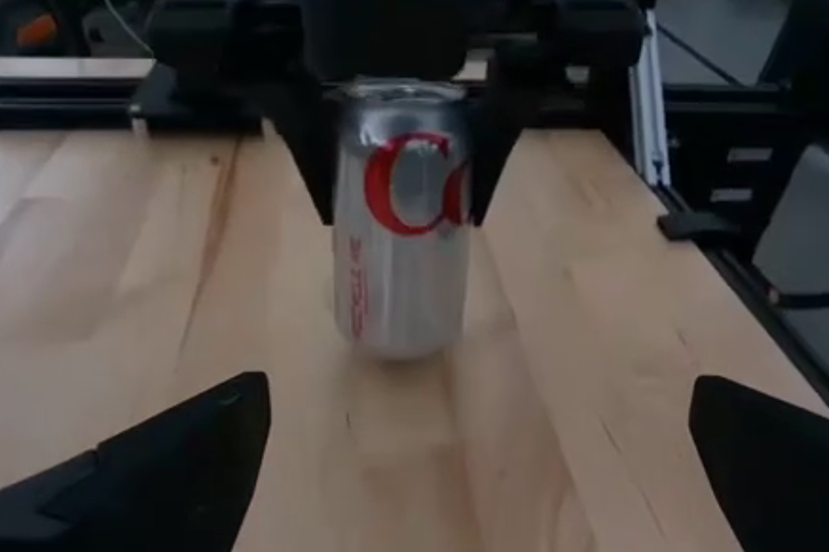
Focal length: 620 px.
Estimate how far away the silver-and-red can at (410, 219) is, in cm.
27.1
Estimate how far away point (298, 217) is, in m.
0.434
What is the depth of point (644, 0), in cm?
52.3
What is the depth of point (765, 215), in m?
0.662
